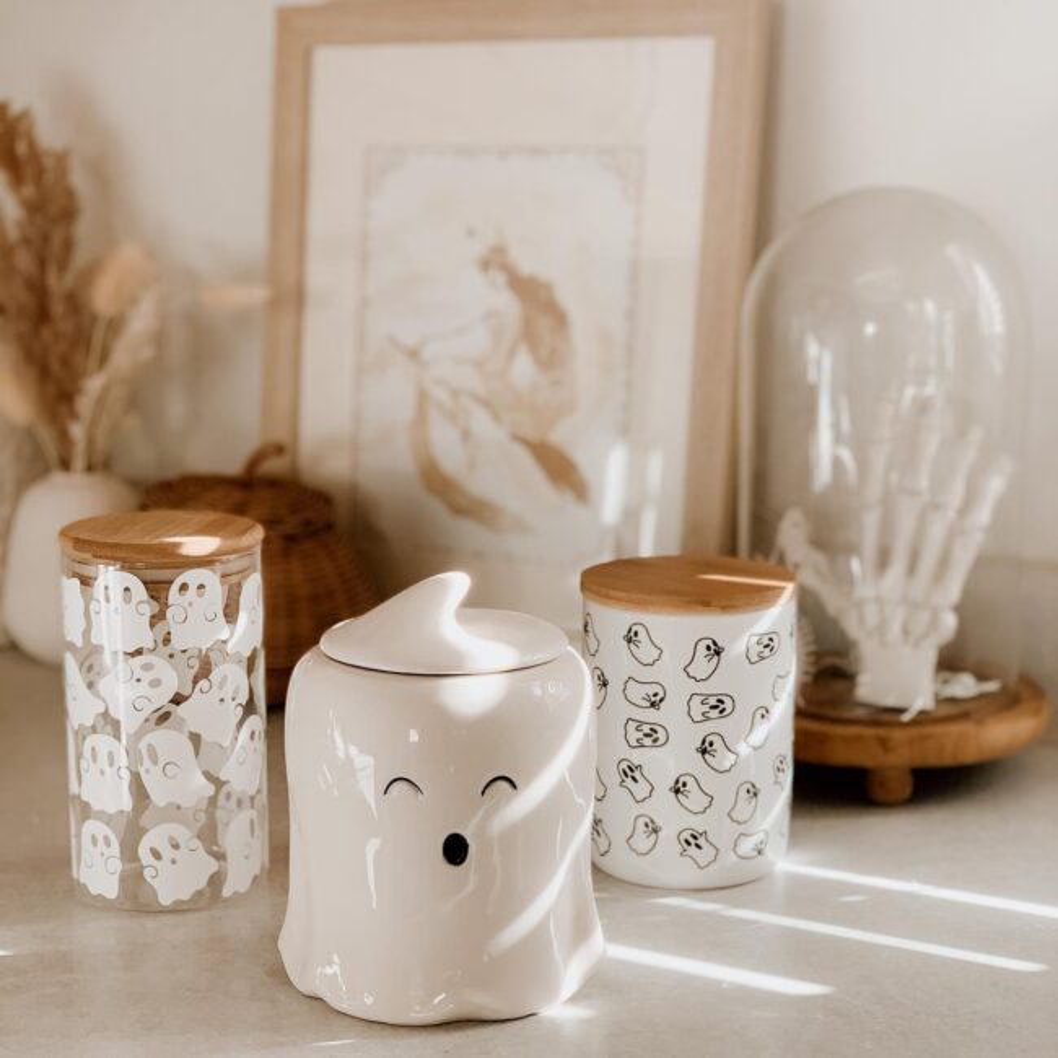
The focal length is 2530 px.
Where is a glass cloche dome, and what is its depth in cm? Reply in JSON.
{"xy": [891, 438], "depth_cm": 138.9}
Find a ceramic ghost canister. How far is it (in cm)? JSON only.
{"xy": [440, 814], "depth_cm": 107.8}
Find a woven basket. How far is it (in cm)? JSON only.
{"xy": [287, 555], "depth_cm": 146.0}
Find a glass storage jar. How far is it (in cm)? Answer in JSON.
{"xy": [165, 707], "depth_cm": 117.9}
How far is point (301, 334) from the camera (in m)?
1.574
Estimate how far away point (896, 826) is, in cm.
129.5
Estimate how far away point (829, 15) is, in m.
1.440
